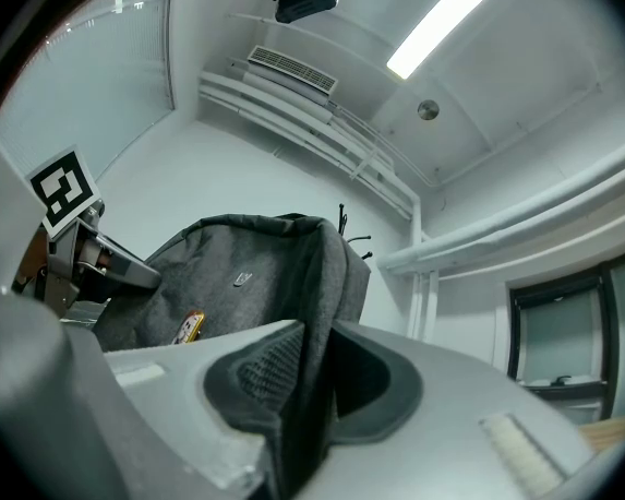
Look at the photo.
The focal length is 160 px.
What distance separates point x=452, y=218 from the camera?
[a] 2.58 m
[b] 4.84 m
[c] 1.38 m
Answer: [c] 1.38 m
Would you say point x=399, y=294 is behind point x=182, y=180, depth-wise, from the camera's view?
[a] No
[b] Yes
Answer: [b] Yes
Where along the depth axis is point x=324, y=102, counting from the camera?
[a] 3.37 m
[b] 2.01 m
[c] 1.20 m
[d] 0.71 m
Answer: [c] 1.20 m
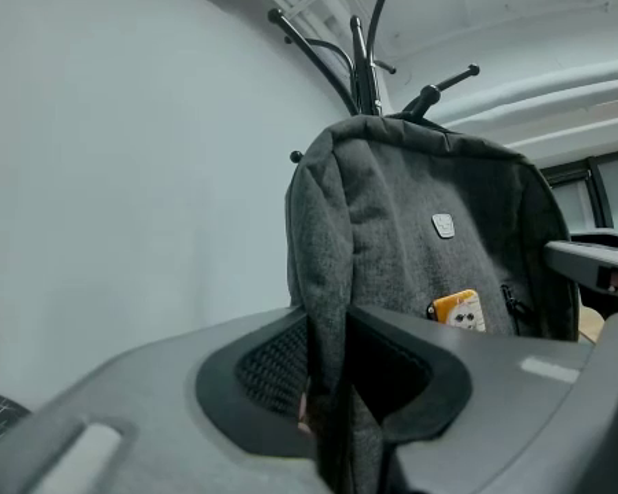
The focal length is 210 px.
What distance separates point x=275, y=238 from the camera?
[a] 0.49 m
[b] 1.51 m
[c] 1.03 m
[d] 0.71 m
Answer: [c] 1.03 m
Would you say point x=499, y=194 is behind point x=280, y=121, depth-wise, from the camera's view?
[a] Yes
[b] No
Answer: [b] No
Where along the depth axis is point x=173, y=56, counting from the camera?
[a] 0.99 m
[b] 0.59 m
Answer: [b] 0.59 m
